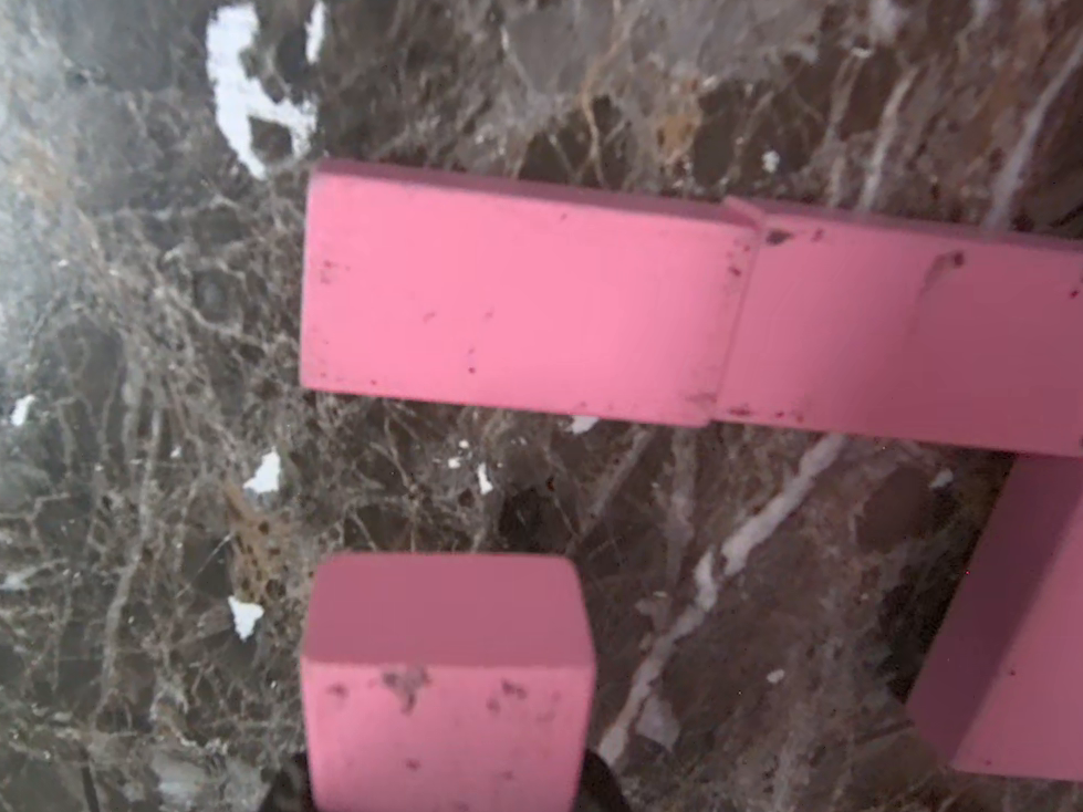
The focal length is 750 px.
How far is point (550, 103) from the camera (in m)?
0.107
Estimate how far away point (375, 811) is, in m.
0.083
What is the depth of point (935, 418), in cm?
11.0
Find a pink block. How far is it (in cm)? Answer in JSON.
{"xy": [445, 651], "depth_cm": 7.4}
